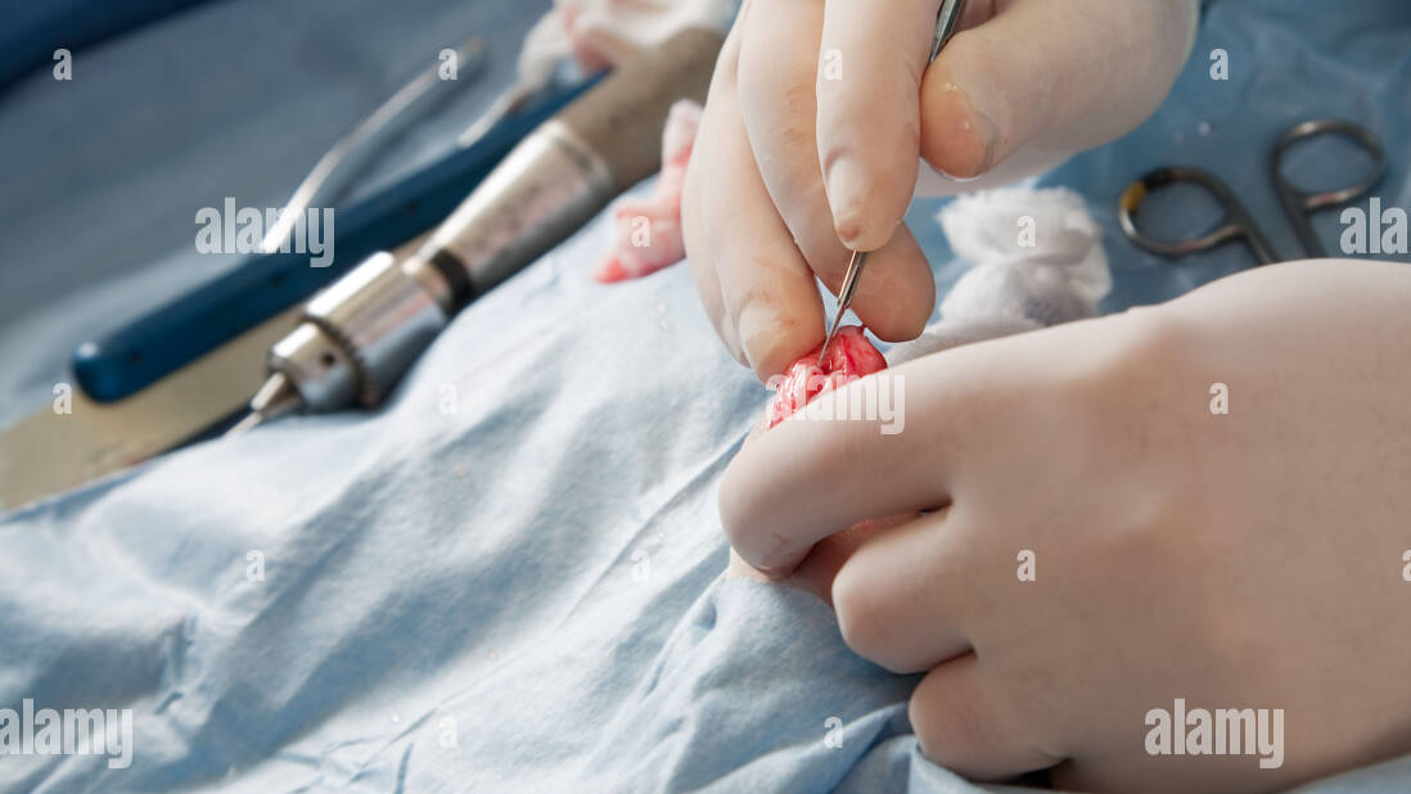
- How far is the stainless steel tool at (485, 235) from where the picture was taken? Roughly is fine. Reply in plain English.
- 0.45 metres or so.
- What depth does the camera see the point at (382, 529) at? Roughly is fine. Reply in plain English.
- 0.38 metres.
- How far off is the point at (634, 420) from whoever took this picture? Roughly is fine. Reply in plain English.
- About 0.38 metres.
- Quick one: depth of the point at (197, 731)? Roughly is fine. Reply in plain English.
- Close to 0.37 metres.
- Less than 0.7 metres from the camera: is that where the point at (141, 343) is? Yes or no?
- Yes.
